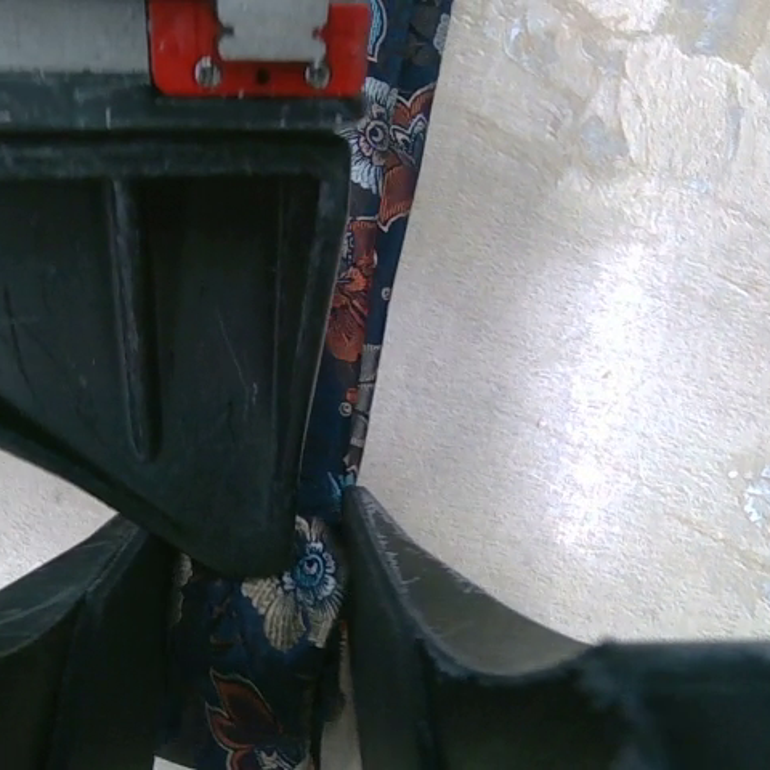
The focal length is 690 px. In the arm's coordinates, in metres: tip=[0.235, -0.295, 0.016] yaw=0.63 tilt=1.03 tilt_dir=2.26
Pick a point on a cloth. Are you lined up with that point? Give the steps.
Cloth: pixel (255, 629)
Going straight down, the gripper lands at: (262, 502)
Gap right in the picture ≈ 0.002 m
Gap up in the picture ≈ -0.023 m
Picture right, in the arm's axes = (cos(yaw), sin(yaw)) = (cos(0.63), sin(0.63)) = (0.808, 0.589)
Picture up, in the arm's axes = (-sin(yaw), cos(yaw)) = (-0.589, 0.808)
Move = gap right * picture right + gap up * picture up = 0.002 * (0.808, 0.589) + (-0.023) * (-0.589, 0.808) = (0.015, -0.017) m
New position = tip + move = (0.235, -0.295) + (0.015, -0.017) = (0.250, -0.312) m
Distance to move = sqrt(0.015^2 + (-0.017)^2) = 0.023 m
Lined up (within 0.02 m)? 0.023 >= 0.02, so no
